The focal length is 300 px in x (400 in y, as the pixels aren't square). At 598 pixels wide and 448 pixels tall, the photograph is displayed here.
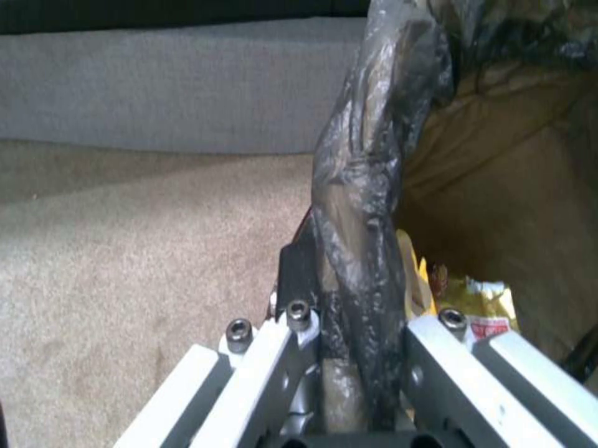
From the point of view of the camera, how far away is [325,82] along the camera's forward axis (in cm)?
47.5

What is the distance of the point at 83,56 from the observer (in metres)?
0.406

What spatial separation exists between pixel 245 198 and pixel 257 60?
6.69 inches

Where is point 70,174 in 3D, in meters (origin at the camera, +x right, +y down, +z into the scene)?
(-0.372, -0.068, 0.491)

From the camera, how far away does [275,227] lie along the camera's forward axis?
50.5 centimetres

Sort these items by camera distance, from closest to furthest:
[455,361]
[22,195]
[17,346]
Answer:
1. [455,361]
2. [17,346]
3. [22,195]

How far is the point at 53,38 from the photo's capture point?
0.389 m

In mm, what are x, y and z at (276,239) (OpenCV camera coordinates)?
(-33, 12, 496)

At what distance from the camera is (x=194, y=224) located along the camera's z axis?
0.486 m

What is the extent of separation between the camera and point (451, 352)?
7.8 cm

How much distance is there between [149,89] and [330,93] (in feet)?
0.910

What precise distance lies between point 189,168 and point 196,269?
0.151m

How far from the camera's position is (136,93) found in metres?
0.448

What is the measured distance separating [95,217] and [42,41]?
189 mm

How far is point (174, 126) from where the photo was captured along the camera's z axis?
0.492 metres

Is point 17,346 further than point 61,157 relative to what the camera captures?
No

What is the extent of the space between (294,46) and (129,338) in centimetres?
37.7

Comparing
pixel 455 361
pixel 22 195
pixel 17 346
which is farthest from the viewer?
pixel 22 195

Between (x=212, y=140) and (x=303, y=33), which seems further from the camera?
(x=212, y=140)

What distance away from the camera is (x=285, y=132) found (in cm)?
53.0

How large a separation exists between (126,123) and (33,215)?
0.171m

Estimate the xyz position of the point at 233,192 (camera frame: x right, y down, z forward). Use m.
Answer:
(-0.109, -0.047, 0.522)

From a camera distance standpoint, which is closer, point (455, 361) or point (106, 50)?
point (455, 361)
